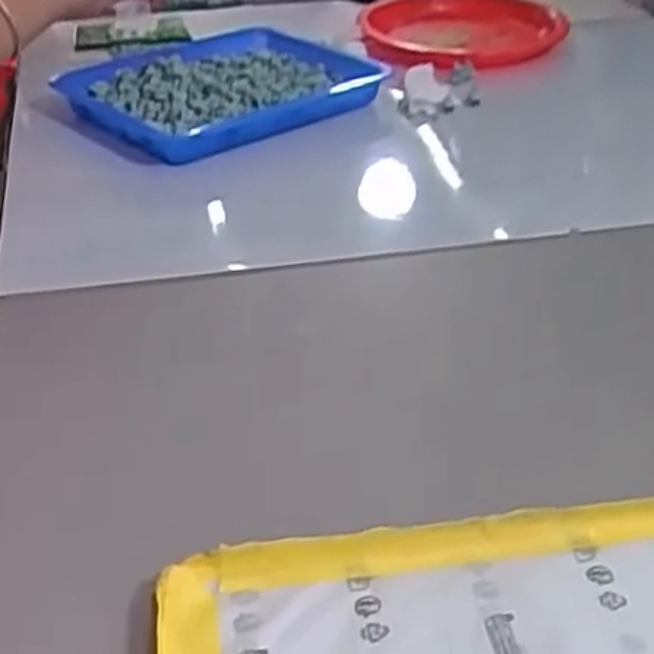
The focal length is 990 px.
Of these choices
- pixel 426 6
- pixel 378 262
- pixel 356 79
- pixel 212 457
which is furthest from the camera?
pixel 426 6

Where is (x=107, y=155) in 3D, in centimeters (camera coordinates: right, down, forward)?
(-15.7, -12.2, 71.1)

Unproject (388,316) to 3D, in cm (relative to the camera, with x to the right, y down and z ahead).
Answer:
(3.6, -0.6, 58.8)

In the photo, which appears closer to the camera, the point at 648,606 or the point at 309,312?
the point at 648,606

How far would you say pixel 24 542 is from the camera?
643 millimetres

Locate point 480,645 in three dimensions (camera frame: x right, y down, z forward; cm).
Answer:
(5.1, 10.6, 32.6)

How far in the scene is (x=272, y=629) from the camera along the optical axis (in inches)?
12.96

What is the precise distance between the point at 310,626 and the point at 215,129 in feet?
1.398

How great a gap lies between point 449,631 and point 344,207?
485 mm

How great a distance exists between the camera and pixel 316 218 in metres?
0.750

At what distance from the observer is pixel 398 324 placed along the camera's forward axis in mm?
592

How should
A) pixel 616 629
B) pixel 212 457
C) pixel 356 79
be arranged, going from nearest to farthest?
pixel 616 629
pixel 212 457
pixel 356 79

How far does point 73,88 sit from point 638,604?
0.575 metres

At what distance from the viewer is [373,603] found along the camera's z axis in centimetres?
34.1

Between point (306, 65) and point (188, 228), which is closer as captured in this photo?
point (188, 228)

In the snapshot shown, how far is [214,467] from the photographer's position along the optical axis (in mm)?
630

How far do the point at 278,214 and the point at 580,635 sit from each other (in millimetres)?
454

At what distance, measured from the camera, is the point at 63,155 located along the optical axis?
72.3cm

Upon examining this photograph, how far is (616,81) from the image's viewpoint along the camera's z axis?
120.9 centimetres

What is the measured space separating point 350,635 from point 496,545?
6.6 centimetres

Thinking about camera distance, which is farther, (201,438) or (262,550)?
(201,438)

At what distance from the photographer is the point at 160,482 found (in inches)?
24.98

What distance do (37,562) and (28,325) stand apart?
19.0 centimetres
